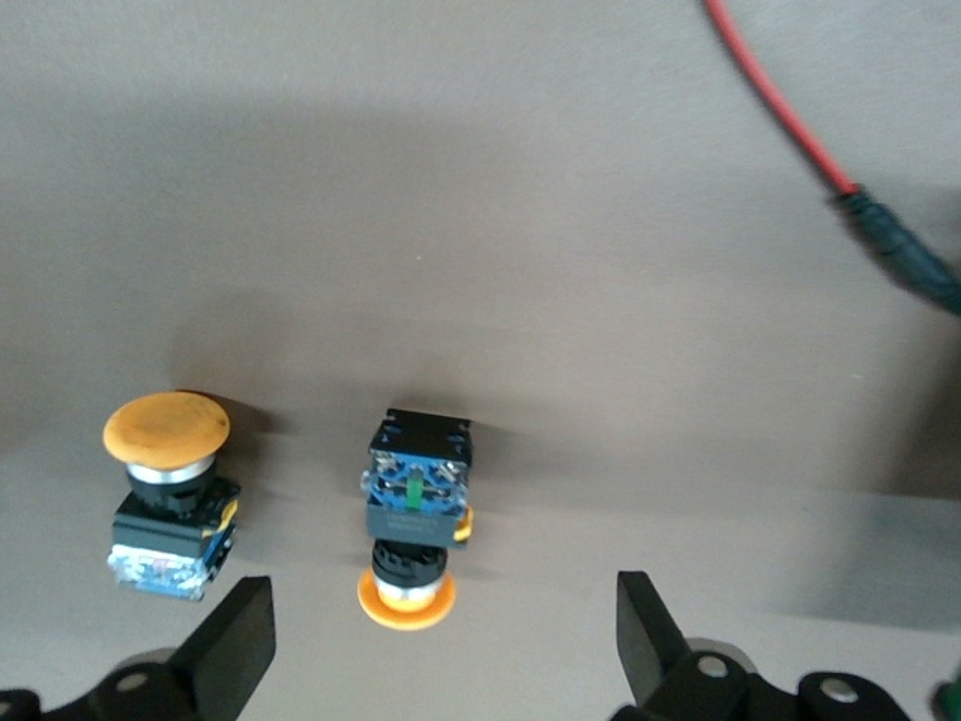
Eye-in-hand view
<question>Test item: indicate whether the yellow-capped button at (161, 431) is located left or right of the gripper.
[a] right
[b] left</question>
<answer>[b]</answer>
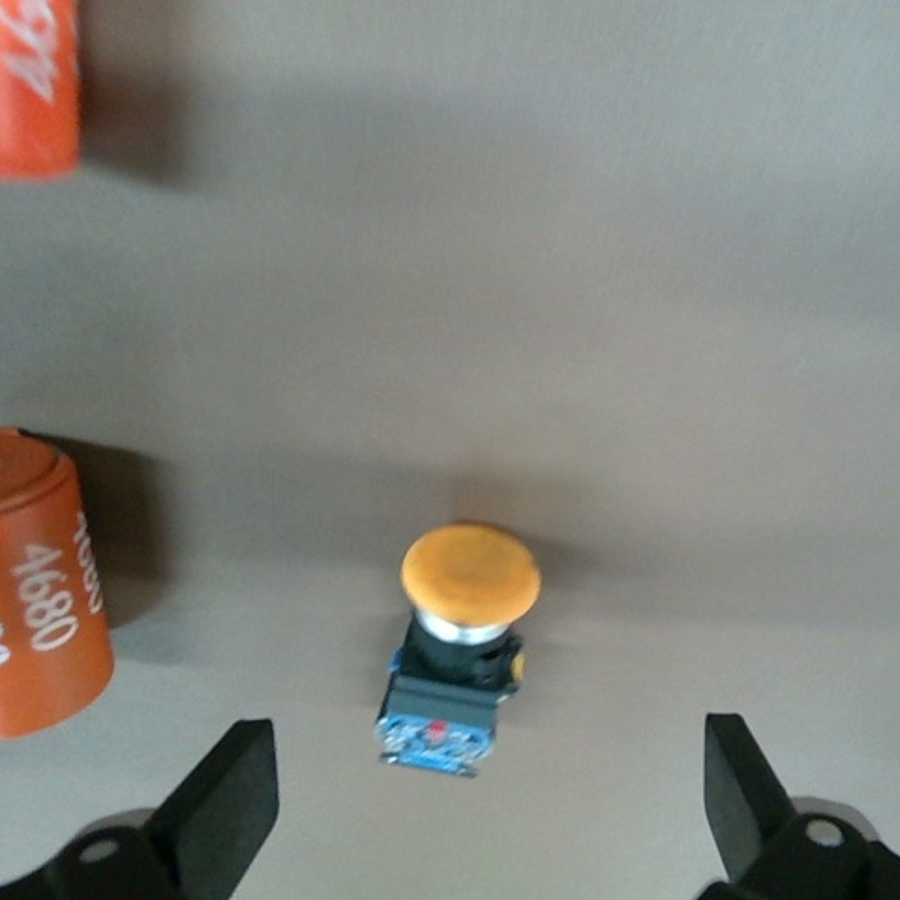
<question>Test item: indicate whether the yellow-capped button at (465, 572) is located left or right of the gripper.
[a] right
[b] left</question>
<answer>[b]</answer>
